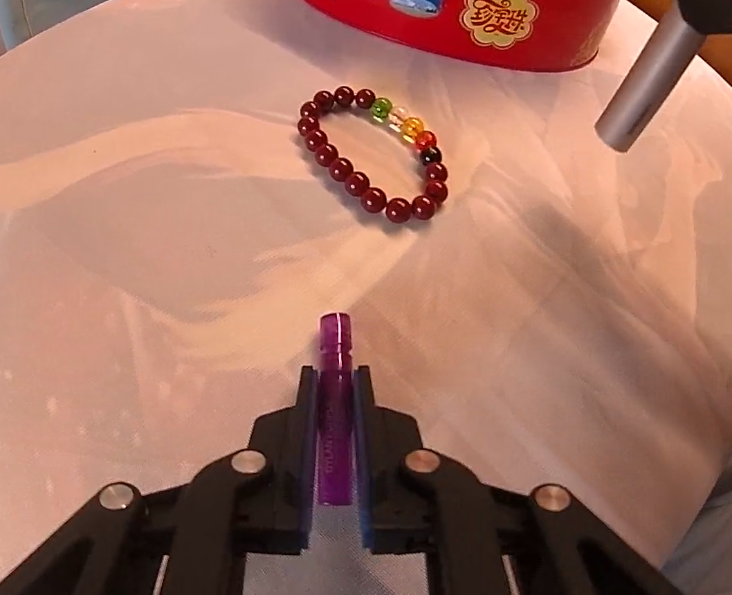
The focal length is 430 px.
What's the depth to pixel (325, 198)? 16.3 centimeters.
How far is pixel (221, 385) to pixel (583, 352)? 13.0 centimeters.
Estimate the distance between the camera and the slim purple tube. 11.6 centimeters.
Say the depth of the silver tube. 10.5 centimeters.
Estimate the camera's range to the tin at (443, 9). 19.0 centimeters.
